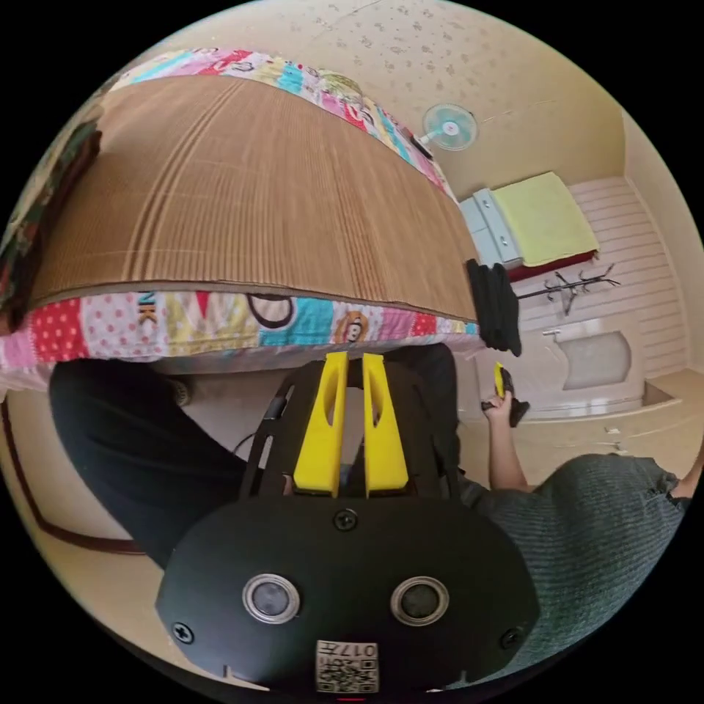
Question: Work out how far the spot at <229, 282> is from the camera's viewpoint. Tell me briefly.
Answer: Approximately 19.3 cm.

Question: Which would the camera see as farther away: the spot at <298, 185> or the spot at <530, 276>? Tell me briefly.
Answer: That's the spot at <530, 276>.

Question: what is distance of the spot at <303, 347> to the camera
Tell me briefly.
Answer: The depth is 29.0 cm.

Question: I want to know how far the spot at <465, 255> is from the camera. Tell me briefly.
Answer: That's 74.3 cm.

Question: Looking at this photo, what's the depth of the spot at <391, 335>? Tell me briefly.
Answer: 37.6 cm, roughly.

Question: Give the depth of the spot at <399, 290> relative to the camera. Tell me briefly.
Answer: It's roughly 38.2 cm from the lens.

